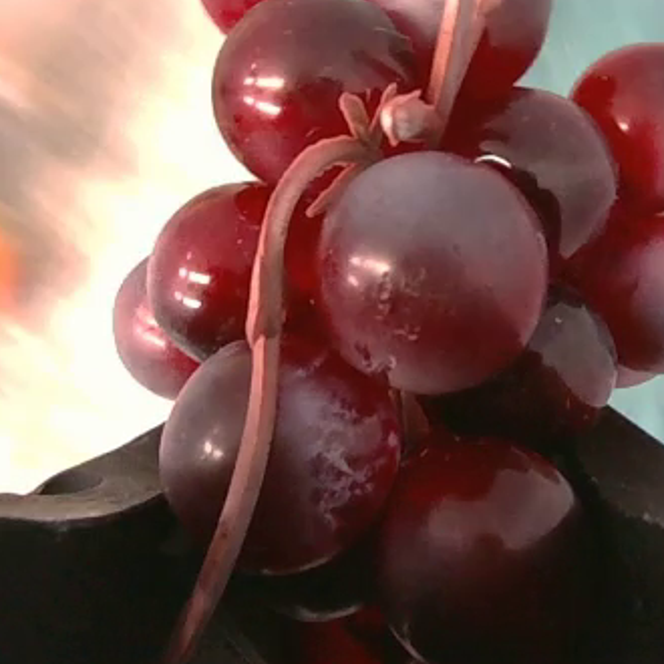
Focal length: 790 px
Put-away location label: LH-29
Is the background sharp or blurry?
Blurry, with bright glare on the left
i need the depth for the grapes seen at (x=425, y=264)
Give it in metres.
0.069 m.
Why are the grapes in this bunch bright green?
They aren't green; they're dark red
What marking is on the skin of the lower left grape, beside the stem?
Pale, whitish streaky patches
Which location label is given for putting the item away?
The put-away location label is LH-29.
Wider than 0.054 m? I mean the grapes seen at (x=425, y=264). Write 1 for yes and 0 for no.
0
